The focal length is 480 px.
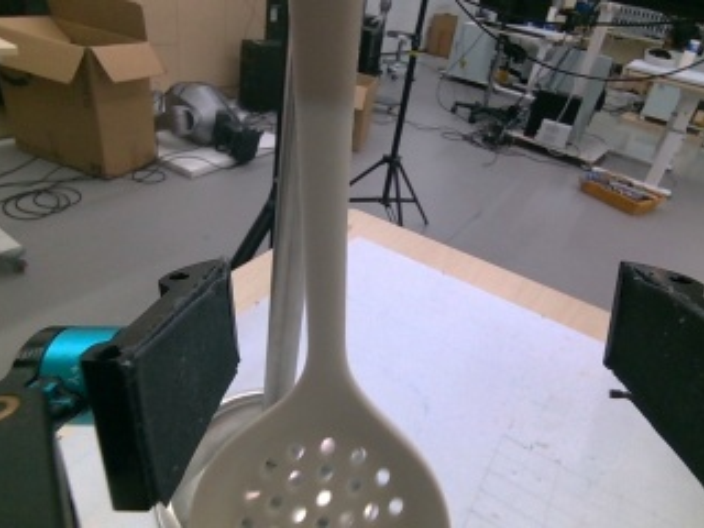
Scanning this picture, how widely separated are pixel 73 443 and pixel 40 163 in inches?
84.01

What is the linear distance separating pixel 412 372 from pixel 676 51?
3909 millimetres

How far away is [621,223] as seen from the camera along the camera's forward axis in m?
2.489

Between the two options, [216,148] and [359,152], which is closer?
[216,148]

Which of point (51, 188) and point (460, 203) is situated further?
point (460, 203)

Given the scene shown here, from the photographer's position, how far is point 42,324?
50.87 inches

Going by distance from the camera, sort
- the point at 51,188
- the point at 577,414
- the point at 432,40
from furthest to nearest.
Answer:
the point at 432,40
the point at 51,188
the point at 577,414

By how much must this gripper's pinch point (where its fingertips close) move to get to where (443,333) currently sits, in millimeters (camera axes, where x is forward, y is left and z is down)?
(377, -80, 64)

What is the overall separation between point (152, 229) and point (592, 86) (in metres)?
3.080

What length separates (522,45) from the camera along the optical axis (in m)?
4.559

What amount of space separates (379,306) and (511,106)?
352.8 cm

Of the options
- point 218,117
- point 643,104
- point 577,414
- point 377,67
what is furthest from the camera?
point 643,104

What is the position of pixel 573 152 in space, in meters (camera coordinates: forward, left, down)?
(3.253, -1.545, -0.776)

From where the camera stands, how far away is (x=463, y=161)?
114.68 inches

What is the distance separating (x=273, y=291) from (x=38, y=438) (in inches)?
7.42

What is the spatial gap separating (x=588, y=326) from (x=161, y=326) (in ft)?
1.886

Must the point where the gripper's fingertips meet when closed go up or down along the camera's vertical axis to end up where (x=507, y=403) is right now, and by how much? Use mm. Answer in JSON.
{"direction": "down", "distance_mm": 117}

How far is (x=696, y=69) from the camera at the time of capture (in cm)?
304.1

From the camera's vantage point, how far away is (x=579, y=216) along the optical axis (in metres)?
2.478

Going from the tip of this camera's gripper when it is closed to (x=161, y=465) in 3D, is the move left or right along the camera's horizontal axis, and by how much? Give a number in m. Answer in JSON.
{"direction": "left", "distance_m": 0.043}

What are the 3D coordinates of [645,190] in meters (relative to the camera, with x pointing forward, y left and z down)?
(2.821, -1.797, -0.451)

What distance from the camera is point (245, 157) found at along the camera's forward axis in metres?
2.335

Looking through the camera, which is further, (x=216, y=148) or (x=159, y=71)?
(x=216, y=148)

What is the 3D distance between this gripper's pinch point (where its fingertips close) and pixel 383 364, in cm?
33.9

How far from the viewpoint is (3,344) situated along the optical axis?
121.8cm

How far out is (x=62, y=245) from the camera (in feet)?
5.255

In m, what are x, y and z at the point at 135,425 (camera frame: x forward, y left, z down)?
(0.067, 0.030, 0.022)
